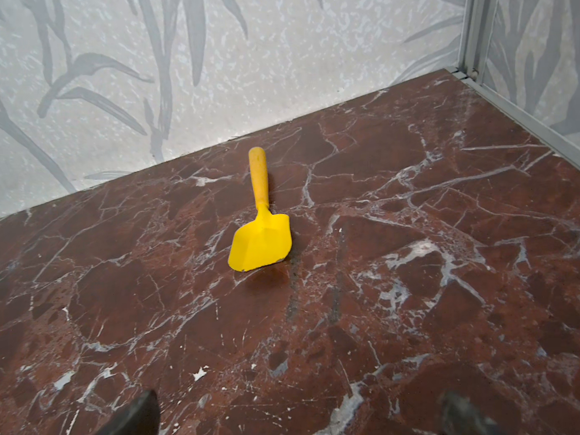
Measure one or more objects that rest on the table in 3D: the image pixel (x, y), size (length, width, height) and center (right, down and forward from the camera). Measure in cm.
- yellow toy shovel: [266, 240], [17.7, 6.8, 2.9], [-3.0, -1.2, 35.9] cm

